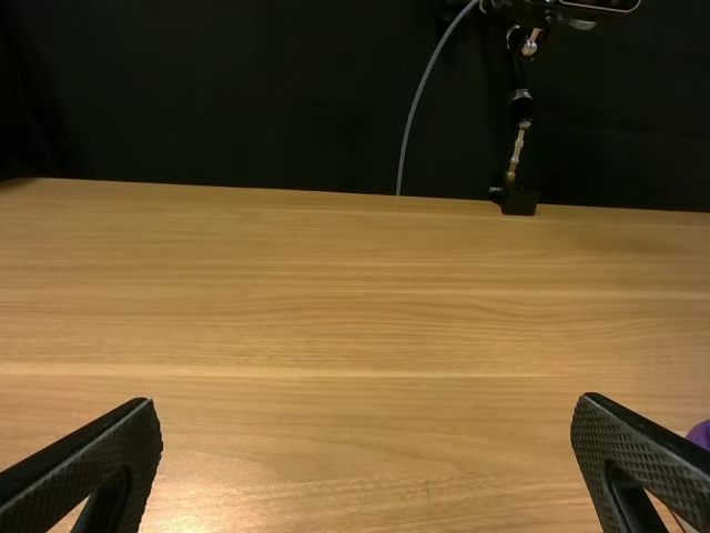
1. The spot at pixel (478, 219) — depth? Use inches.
Roughly 22.4 inches from the viewpoint.
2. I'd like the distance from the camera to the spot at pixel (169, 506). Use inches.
About 8.6 inches from the camera.
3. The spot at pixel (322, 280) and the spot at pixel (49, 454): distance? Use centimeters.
Somewhere around 34.8 centimeters.
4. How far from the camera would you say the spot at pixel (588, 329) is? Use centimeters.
The depth is 37.9 centimeters.
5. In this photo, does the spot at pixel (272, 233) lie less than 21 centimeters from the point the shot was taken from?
No
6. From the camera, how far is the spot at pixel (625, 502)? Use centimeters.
It's about 6.6 centimeters away.
